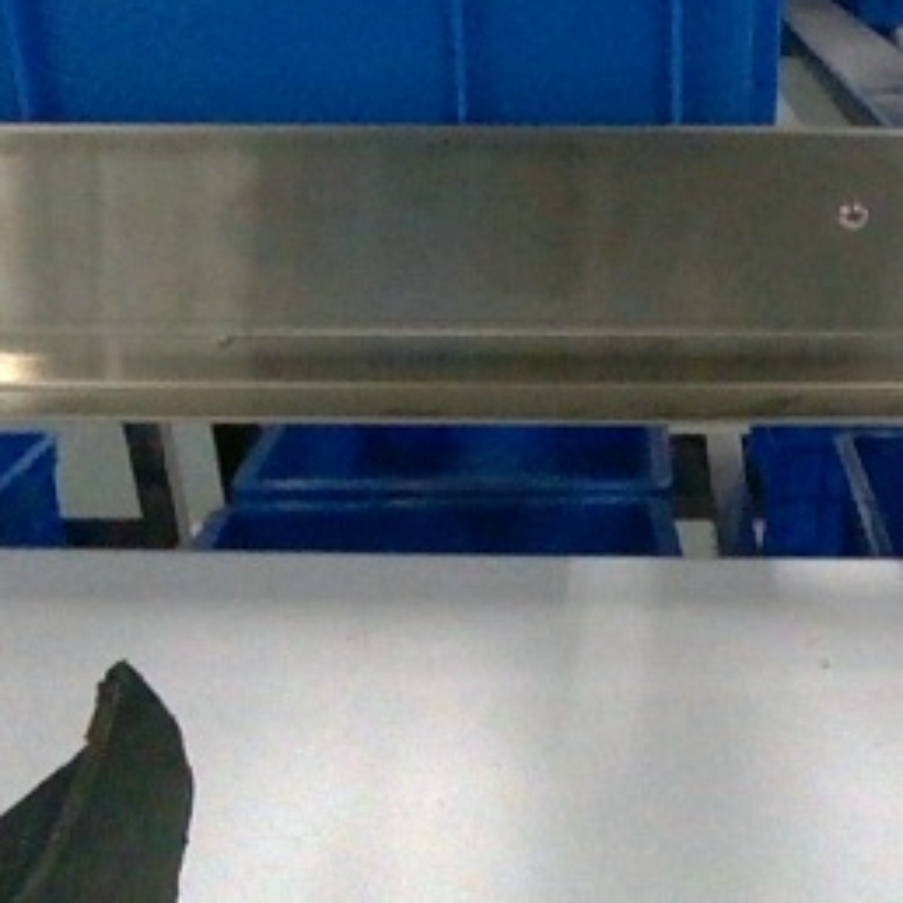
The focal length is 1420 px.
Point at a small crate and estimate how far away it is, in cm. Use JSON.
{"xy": [421, 523], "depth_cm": 106.9}
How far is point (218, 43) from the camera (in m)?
0.437
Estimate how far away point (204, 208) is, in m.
0.440
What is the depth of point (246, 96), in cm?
44.4
